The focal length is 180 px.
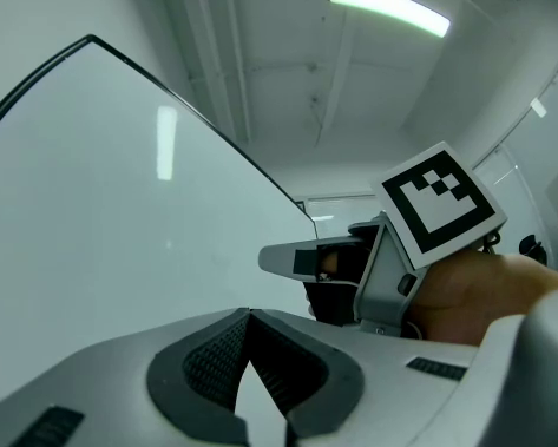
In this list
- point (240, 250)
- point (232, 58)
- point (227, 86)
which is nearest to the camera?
point (240, 250)

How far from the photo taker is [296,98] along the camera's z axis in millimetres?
2197

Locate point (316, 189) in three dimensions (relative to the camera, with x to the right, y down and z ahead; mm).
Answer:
(519, -463, 2423)

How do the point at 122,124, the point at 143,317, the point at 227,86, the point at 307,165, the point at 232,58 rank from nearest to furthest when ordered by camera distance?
the point at 143,317, the point at 122,124, the point at 232,58, the point at 227,86, the point at 307,165

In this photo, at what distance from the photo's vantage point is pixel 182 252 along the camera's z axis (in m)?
0.244

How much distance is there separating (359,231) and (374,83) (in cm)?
302.3

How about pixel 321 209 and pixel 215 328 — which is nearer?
pixel 215 328

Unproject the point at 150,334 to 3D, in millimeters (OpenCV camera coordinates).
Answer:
(-56, 52, 60)

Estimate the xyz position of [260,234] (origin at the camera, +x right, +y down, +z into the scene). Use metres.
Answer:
(-0.051, 0.029, 0.483)

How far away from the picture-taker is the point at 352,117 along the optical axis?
2.582 metres

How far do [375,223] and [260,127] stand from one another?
2899 mm

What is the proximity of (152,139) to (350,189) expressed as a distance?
8.333 ft

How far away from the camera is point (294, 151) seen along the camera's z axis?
2.626 meters

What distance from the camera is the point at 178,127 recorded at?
0.971ft

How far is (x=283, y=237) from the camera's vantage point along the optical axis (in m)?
0.624

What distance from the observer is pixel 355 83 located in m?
2.023

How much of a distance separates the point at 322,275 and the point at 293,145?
9.281 feet

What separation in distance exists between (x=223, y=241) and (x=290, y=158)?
2.470 metres

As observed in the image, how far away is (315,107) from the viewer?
2.383 m

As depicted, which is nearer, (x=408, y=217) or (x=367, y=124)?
(x=408, y=217)

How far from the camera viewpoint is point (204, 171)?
339mm

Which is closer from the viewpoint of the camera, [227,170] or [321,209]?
[227,170]

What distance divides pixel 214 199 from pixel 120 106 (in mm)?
242
